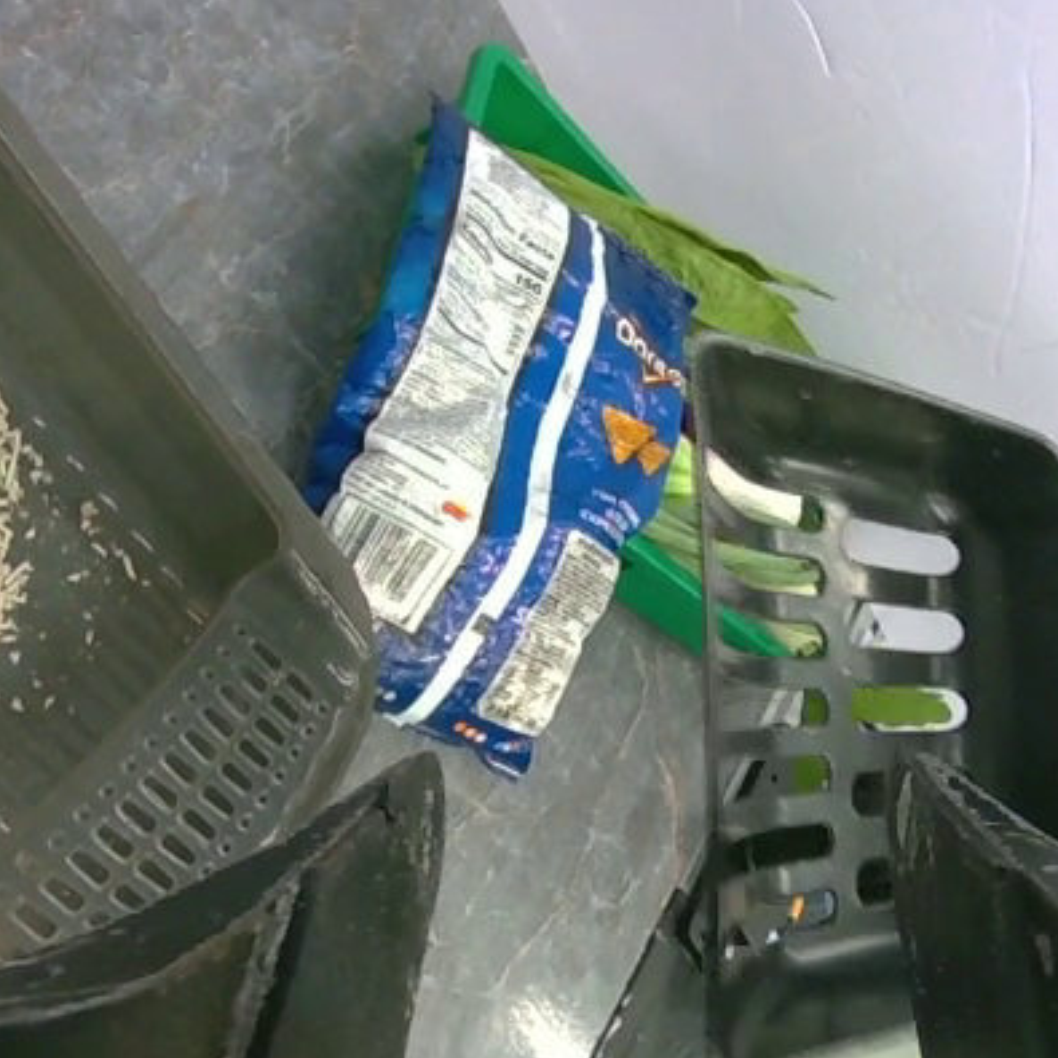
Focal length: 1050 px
Input: What is the length of the blue snack bag seen at x=494, y=440 at its widest or tallest, whichever is longer?
Output: 267 mm
Input: Camera distance of the blue snack bag seen at x=494, y=440?
Output: 476 mm
